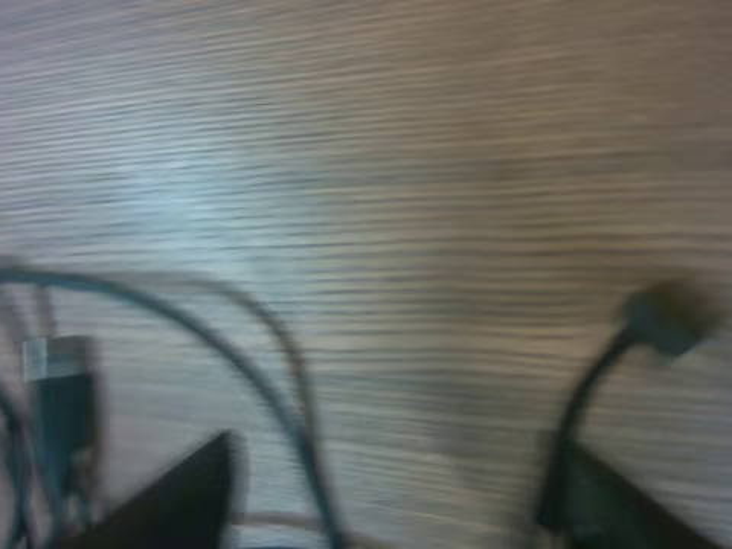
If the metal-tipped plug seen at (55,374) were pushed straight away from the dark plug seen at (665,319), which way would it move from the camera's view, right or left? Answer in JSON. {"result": "left"}
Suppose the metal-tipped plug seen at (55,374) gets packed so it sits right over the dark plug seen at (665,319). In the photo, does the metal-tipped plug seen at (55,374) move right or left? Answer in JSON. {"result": "right"}
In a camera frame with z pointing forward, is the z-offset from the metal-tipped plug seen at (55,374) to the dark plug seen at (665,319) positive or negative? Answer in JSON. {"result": "negative"}
